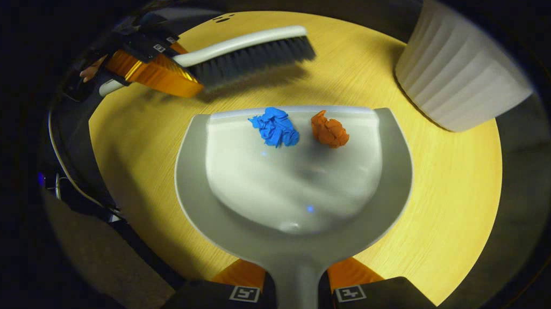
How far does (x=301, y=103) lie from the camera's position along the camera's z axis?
226 millimetres

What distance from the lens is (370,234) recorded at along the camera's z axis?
95mm

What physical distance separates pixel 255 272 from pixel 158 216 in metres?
0.20

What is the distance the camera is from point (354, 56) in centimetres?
26.0

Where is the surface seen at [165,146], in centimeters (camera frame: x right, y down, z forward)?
(-17.5, -1.8, 23.3)

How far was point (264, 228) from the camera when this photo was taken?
139mm

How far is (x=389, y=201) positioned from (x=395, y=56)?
383mm

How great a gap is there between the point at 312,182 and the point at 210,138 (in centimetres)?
11.9

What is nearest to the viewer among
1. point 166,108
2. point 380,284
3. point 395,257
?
point 380,284

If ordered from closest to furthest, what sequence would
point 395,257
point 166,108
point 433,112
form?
point 395,257
point 433,112
point 166,108

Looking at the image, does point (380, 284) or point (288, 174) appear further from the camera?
point (288, 174)

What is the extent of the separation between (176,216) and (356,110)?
26.9 cm

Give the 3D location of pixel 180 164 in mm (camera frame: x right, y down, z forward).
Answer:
(-84, 8, 134)

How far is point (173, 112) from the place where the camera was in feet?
0.84

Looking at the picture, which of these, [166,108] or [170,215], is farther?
[166,108]

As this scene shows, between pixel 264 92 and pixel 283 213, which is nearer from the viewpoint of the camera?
pixel 283 213

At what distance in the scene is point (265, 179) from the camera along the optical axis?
0.16 meters

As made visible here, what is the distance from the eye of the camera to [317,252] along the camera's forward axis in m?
0.10

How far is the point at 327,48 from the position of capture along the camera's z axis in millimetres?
274

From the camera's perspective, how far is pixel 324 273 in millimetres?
77

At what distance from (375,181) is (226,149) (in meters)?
0.15

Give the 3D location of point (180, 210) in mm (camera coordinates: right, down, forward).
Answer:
(-131, 80, 194)
